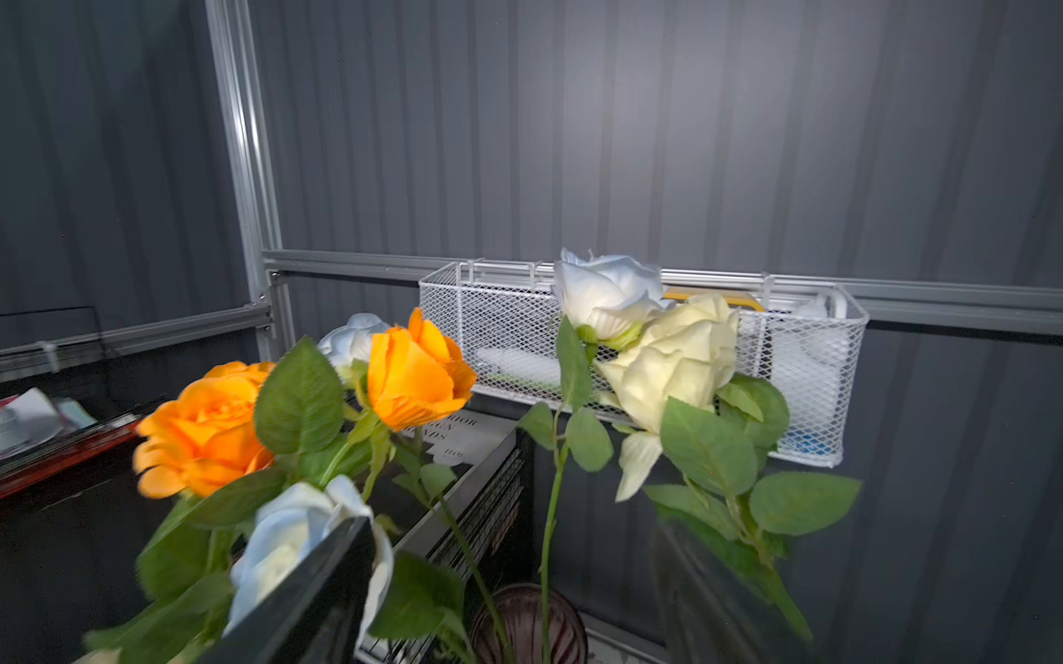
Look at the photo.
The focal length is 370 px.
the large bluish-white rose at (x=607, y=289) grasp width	6 centimeters
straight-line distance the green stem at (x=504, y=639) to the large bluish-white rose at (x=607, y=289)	28 centimeters
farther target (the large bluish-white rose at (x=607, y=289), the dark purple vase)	The dark purple vase
